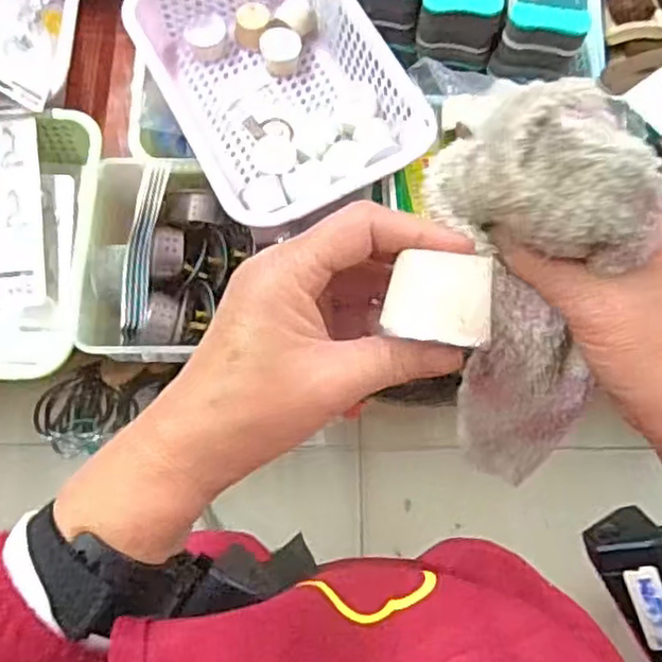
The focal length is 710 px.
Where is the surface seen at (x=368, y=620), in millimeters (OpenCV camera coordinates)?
(14, 105, 266)

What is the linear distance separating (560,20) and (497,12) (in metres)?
0.06

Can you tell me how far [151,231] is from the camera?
72.3cm

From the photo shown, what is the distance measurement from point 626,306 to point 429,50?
0.57 metres

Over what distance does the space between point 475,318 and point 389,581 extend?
0.368 ft

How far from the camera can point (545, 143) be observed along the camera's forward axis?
264mm

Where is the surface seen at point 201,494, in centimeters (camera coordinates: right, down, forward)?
(-4.9, 6.1, 26.9)

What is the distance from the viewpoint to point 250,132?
29.76 inches

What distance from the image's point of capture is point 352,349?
275 millimetres

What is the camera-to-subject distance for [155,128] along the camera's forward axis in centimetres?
78.1

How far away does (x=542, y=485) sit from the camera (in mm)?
1184

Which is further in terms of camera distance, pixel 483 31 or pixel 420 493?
pixel 420 493

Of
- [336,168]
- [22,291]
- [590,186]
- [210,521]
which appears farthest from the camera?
[210,521]

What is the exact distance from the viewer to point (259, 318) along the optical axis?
0.871ft

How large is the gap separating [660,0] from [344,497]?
86.8cm

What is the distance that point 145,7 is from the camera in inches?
28.77

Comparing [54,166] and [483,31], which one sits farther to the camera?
[54,166]

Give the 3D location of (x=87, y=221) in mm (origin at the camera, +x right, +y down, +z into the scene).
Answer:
(-270, -122, 778)

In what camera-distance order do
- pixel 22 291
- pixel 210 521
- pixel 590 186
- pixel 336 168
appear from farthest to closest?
1. pixel 210 521
2. pixel 22 291
3. pixel 336 168
4. pixel 590 186

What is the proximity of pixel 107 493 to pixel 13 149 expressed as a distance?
2.085ft

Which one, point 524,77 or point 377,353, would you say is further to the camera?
point 524,77

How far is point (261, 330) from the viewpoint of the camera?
0.26 m

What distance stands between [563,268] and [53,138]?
0.70m
